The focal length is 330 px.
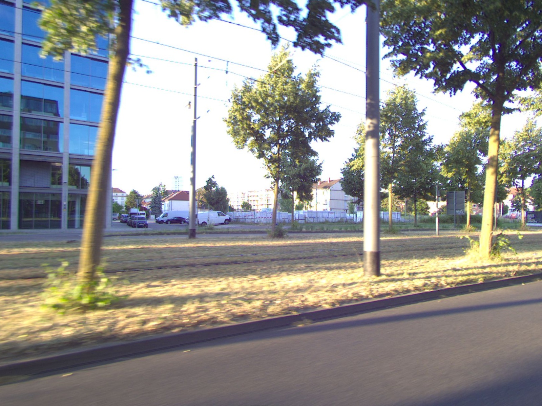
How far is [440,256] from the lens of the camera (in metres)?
11.2

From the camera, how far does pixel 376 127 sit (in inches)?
271

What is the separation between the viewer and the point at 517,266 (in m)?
8.46

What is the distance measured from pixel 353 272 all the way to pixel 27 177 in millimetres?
37062

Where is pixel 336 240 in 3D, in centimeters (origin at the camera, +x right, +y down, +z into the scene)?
(320, 177, 1633)

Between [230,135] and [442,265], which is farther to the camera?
[230,135]

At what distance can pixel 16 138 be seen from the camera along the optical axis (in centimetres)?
3125

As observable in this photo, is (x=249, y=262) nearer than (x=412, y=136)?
Yes

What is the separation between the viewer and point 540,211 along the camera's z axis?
62574 millimetres

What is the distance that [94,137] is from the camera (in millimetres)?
4367

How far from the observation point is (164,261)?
8687 mm

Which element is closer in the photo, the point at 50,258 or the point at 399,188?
the point at 50,258

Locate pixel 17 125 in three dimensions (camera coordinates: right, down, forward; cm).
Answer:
(-2426, -714, 3128)

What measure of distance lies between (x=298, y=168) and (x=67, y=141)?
2374cm

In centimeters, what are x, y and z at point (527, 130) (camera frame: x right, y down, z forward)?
(2643, -715, 3509)

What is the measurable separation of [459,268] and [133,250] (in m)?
9.66

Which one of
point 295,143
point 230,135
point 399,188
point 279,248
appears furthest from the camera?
point 399,188

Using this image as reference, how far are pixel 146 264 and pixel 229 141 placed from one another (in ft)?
42.7

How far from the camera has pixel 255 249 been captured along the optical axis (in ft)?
38.9

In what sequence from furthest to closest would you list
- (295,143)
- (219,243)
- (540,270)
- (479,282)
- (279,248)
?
(295,143), (219,243), (279,248), (540,270), (479,282)

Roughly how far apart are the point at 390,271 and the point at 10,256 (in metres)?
10.3

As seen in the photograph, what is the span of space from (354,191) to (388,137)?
14341 millimetres

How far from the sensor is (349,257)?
10.3 meters
